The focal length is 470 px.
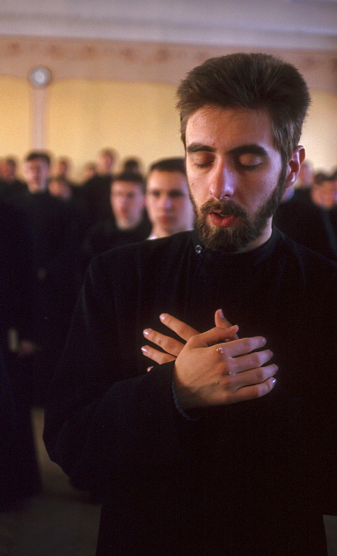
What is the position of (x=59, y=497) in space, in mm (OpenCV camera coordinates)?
(-501, 1011, 2145)

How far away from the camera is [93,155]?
7336 mm

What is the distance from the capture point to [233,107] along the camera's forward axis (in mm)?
896

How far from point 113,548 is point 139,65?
706 cm

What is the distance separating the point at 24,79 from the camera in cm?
621

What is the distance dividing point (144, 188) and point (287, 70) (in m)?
2.33

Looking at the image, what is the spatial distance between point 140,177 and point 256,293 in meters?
2.41

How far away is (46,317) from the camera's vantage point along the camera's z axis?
7.37 feet

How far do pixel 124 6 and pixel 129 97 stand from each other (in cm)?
523

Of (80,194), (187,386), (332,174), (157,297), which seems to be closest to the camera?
(187,386)

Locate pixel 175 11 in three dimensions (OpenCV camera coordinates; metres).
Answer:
(0.04, -1.67, 2.91)

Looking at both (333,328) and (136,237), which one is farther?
(136,237)

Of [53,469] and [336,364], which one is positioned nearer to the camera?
[336,364]

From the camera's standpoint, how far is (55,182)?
6.32 metres

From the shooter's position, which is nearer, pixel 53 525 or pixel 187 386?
pixel 187 386

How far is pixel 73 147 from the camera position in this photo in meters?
7.28

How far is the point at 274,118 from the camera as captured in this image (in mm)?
911

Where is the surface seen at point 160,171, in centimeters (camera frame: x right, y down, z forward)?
(-4, -56, 243)

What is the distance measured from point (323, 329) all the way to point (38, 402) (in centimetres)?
259

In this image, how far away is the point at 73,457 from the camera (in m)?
0.92

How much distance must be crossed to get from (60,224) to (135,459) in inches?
118

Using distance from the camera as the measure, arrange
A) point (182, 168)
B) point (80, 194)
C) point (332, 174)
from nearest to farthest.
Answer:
point (182, 168) < point (332, 174) < point (80, 194)

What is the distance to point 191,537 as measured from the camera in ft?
3.03
